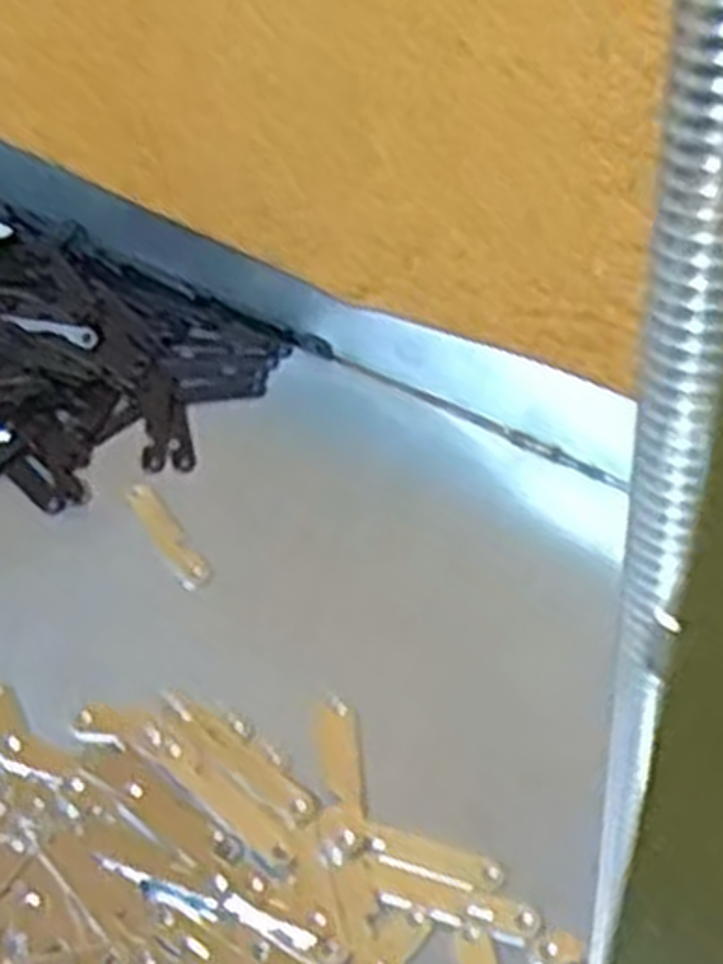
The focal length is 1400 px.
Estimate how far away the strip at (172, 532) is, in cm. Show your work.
Opposite edges: (133, 486), (202, 587)
Physical size ≈ 4.2 cm
Size in the image = √((202 − 133)² + (587 − 486)²) = 122 px
Depth = focal length × physical size ÷ size in the image = 1400 × 4.2 ÷ 122 = 48.2 cm
